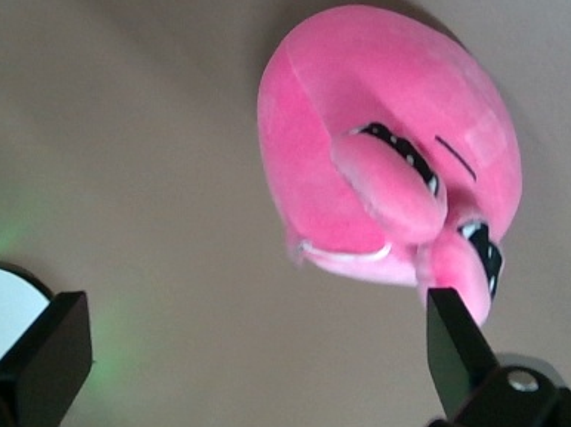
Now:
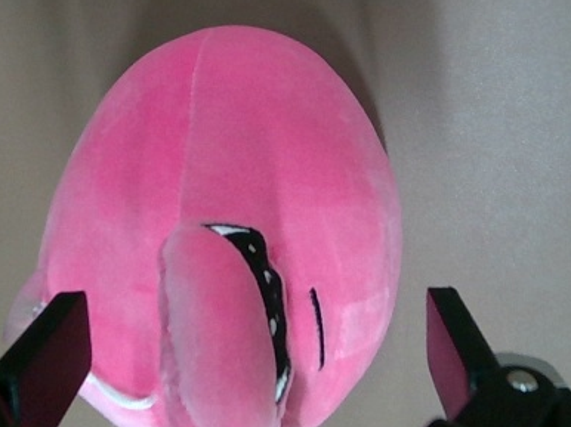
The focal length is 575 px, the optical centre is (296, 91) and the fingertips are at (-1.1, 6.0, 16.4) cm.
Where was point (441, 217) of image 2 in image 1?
[517, 46]
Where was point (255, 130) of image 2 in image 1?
[344, 73]
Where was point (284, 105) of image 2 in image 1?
[352, 48]
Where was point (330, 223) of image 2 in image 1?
[421, 94]
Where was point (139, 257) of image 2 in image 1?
[330, 179]
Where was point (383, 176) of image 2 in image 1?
[443, 47]
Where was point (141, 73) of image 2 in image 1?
[266, 86]
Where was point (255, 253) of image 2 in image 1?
[379, 132]
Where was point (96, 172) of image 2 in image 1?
[280, 155]
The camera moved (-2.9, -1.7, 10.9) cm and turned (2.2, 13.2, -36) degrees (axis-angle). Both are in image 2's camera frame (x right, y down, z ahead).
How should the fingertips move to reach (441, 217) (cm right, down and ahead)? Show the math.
Same point in image 1: (517, 46)
Lens distortion: small
Without the rotation = (517, 46) rotated by (-2.2, -13.2, 36) degrees = (362, 160)
Parallax in x = 362 − 441 = -79 px
Pixels from centre = 362 − 296 = 66 px
Depth = (focal length × move right − pixels from centre × move ahead) ÷ parallax = (575 × (-2.9) − 66 × 10.9) ÷ (-79) = (-1667.5 − 719.4) ÷ (-79) = -2386.9 ÷ (-79) = 30.2 cm
Right of the camera = (x − centre x) × depth ÷ focal length = (441 − 296) × 30.2 ÷ 575 = 7.6 cm
Down from the camera = (y − centre y) × depth ÷ focal length = (217 − 91) × 30.2 ÷ 575 = 6.6 cm
Offset = (right, down, depth) − fingertips = (7.6, 6.6, 30.2) − (-1.1, 6.0, 16.4) = (8.7, 0.6, 13.8) cm
Between the fingers? no
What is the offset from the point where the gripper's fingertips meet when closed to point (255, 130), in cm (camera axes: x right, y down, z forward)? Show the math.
Same point in image 1: (344, 73)
Lens distortion: small
Without the rotation = (344, 73) rotated by (-2.2, -13.2, 36) degrees = (214, 85)
Parallax in y = 85 − 130 = -45 px
Pixels from centre = 85 − 91 = -6 px
Depth = (focal length × move down − pixels from centre × move ahead) ÷ parallax = (575 × (-1.7) − (-6) × 10.9) ÷ (-45) = (-977.5 − (-65.4)) ÷ (-45) = -912.1 ÷ (-45) = 20.3 cm
Right of the camera = (x − centre x) × depth ÷ focal length = (255 − 296) × 20.3 ÷ 575 = -1.4 cm
Down from the camera = (y − centre y) × depth ÷ focal length = (130 − 91) × 20.3 ÷ 575 = 1.4 cm
Offset = (right, down, depth) − fingertips = (-1.4, 1.4, 20.3) − (-1.1, 6.0, 16.4) = (-0.3, -4.6, 3.9) cm
Between the fingers? no
